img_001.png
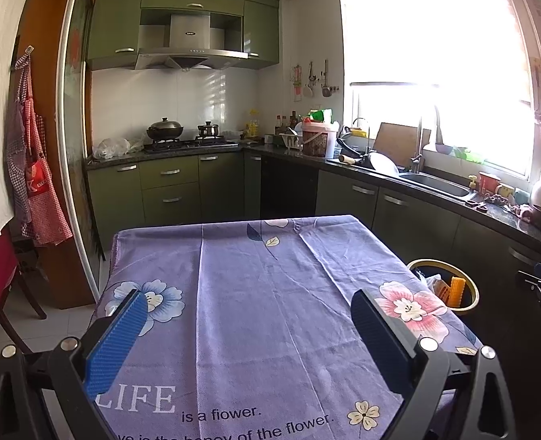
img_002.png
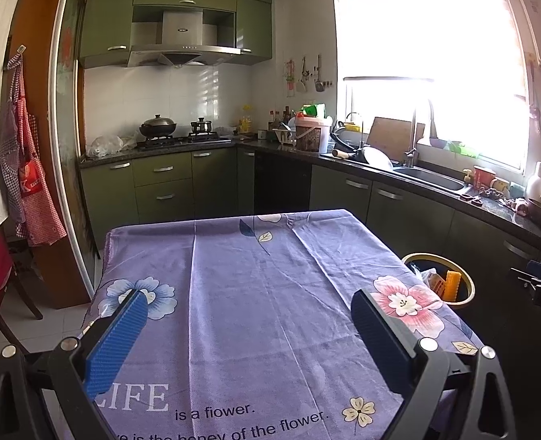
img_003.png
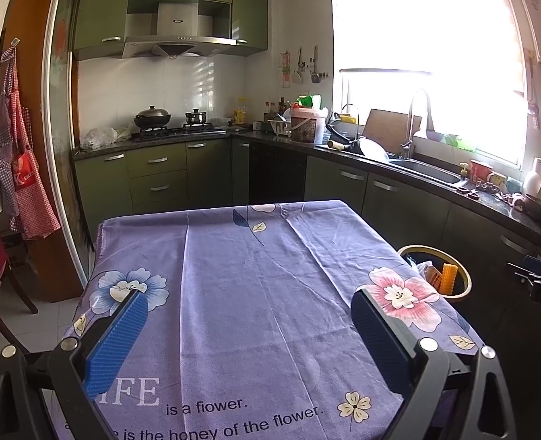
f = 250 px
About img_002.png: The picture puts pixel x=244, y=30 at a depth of 1.78m.
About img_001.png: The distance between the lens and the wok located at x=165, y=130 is 1.77m.
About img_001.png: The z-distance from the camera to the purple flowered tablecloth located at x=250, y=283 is 0.43m.
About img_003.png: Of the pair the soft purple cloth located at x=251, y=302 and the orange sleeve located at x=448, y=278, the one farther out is the orange sleeve.
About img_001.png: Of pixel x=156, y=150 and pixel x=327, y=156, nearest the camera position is pixel x=327, y=156.
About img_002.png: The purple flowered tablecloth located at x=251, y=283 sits 0.42m from the camera.
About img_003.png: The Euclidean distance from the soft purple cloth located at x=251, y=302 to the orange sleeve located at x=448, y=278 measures 0.48m.
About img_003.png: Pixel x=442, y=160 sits 1.14m from the camera.
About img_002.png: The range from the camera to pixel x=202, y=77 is 2.08m.
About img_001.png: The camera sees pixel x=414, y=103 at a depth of 1.31m.
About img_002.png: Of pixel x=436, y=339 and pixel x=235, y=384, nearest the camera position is pixel x=235, y=384.
